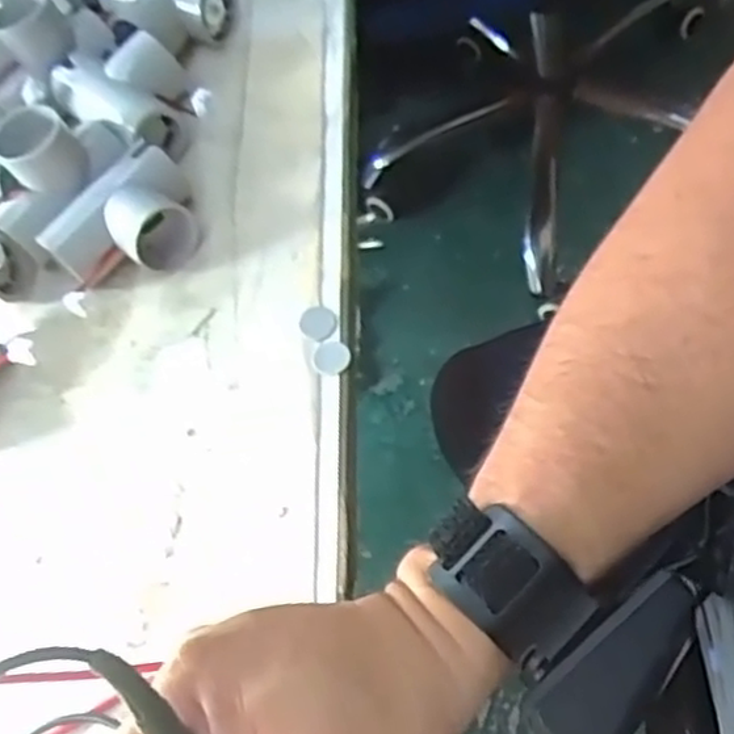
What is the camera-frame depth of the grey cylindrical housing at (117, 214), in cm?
43.0
